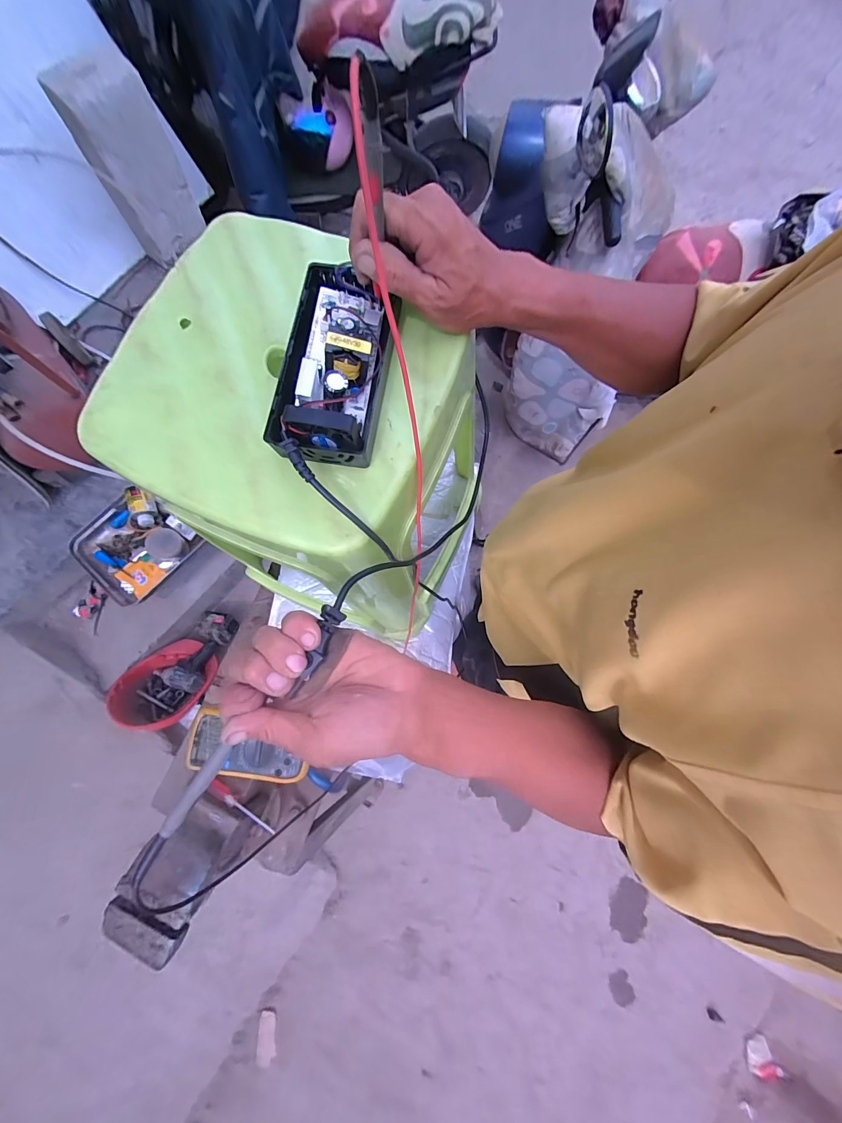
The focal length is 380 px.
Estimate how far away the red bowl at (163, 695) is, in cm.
108.0
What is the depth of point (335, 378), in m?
0.273
